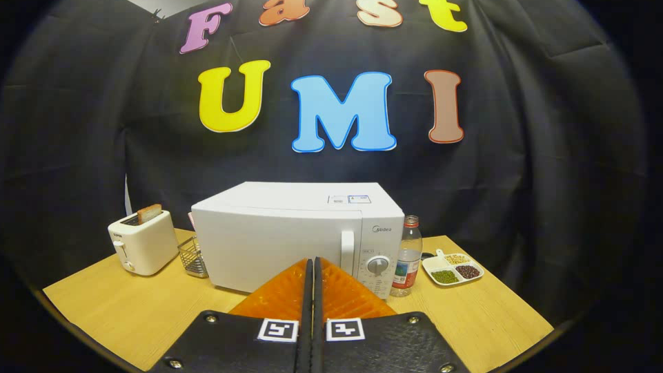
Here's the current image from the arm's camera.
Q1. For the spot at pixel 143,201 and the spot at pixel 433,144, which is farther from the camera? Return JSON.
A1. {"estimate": "spot at pixel 143,201"}

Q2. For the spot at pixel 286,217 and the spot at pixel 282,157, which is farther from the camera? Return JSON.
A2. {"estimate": "spot at pixel 282,157"}

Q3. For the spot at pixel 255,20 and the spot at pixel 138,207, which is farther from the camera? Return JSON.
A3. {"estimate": "spot at pixel 138,207"}

